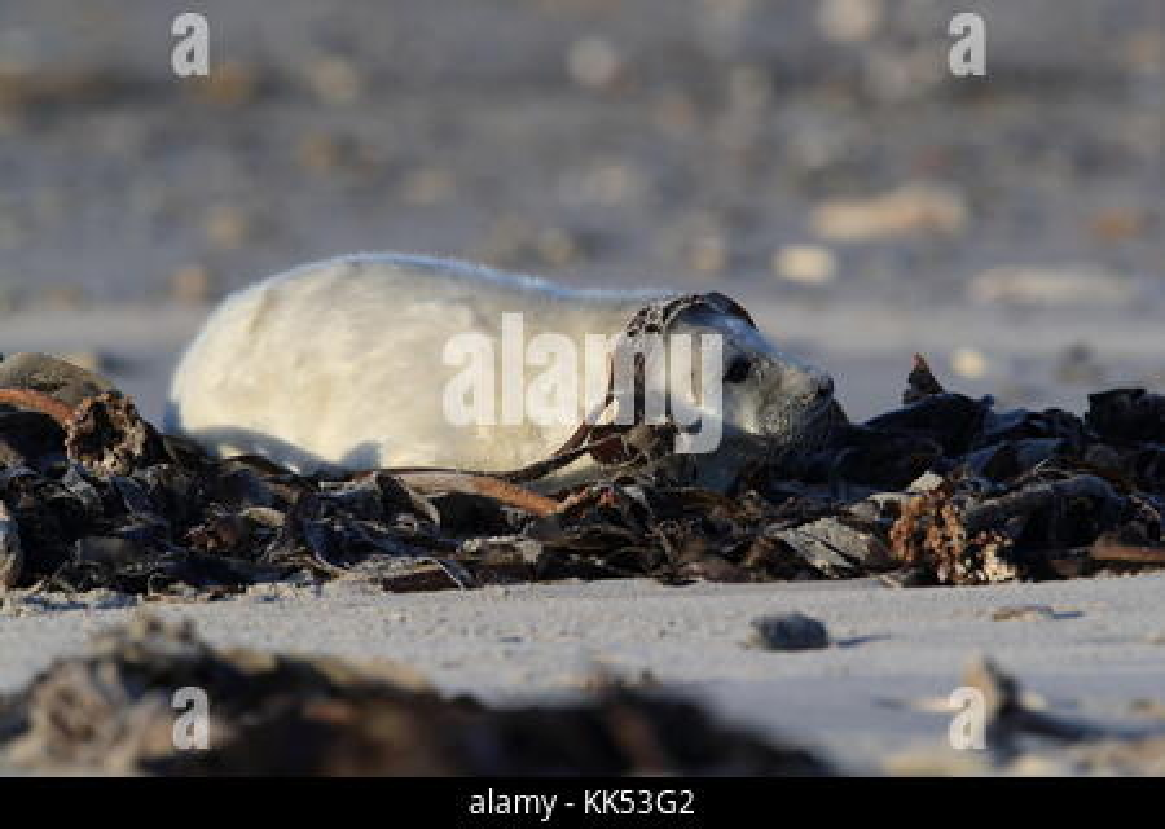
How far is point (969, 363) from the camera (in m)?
9.01
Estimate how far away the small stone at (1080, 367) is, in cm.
893.0
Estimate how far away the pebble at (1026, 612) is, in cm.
402.0
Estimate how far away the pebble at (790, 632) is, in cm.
372.1
